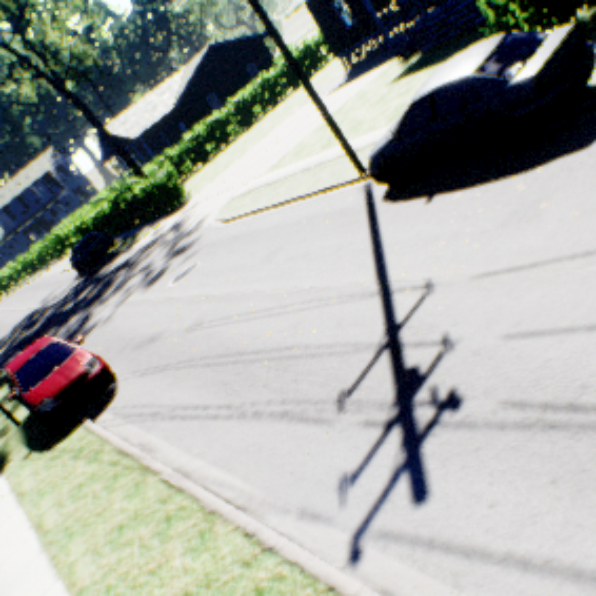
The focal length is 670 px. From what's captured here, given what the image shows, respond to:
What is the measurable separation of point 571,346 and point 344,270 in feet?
20.7

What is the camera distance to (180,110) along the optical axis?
60029mm

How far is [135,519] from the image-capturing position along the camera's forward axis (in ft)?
29.7

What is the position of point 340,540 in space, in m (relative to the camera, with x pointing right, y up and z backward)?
(0.40, -2.34, -6.28)

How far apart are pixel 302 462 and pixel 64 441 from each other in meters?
8.27

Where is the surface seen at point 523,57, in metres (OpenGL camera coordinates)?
(3.75, 3.94, -11.66)

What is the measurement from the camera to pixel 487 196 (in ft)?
36.8

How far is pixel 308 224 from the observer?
1711 centimetres

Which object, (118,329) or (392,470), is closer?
(392,470)

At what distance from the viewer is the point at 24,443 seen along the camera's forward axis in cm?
1626

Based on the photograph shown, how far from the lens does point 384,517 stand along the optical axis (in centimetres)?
617

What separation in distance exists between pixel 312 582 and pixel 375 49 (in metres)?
40.0

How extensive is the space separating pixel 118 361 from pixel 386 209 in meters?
8.21

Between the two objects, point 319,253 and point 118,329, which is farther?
point 118,329

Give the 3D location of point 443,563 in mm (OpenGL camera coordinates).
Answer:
(1173, -2158, -5269)

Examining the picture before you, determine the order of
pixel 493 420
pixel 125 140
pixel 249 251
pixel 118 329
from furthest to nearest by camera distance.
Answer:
pixel 125 140, pixel 118 329, pixel 249 251, pixel 493 420

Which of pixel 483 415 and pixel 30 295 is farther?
pixel 30 295

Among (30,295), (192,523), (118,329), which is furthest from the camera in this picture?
(30,295)

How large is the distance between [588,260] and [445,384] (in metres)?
2.18

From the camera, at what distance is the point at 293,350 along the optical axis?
10.8 m

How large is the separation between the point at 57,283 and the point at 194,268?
2939 cm

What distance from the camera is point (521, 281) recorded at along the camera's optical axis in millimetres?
8247

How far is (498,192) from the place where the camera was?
11106 millimetres
